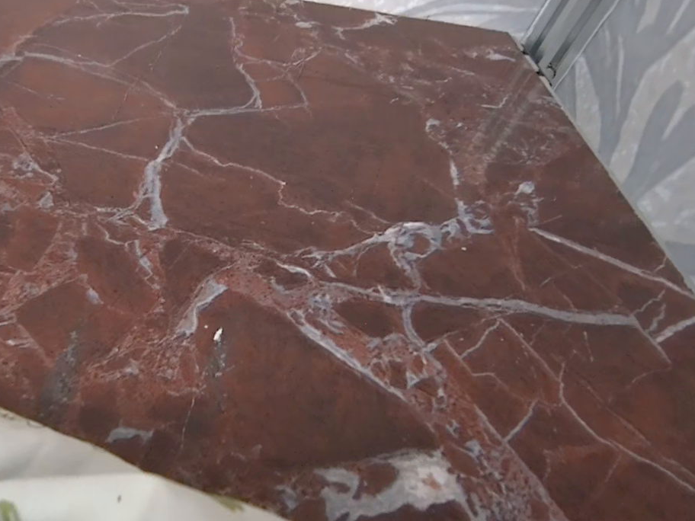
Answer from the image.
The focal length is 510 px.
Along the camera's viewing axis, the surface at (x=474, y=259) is 0.272m out.
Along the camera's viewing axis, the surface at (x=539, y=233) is 0.301m out.
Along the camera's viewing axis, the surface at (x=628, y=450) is 0.233m out.
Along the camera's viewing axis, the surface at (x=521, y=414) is 0.224m out.
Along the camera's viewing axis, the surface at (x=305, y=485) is 0.173m out.
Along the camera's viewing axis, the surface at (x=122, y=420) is 0.161m out.
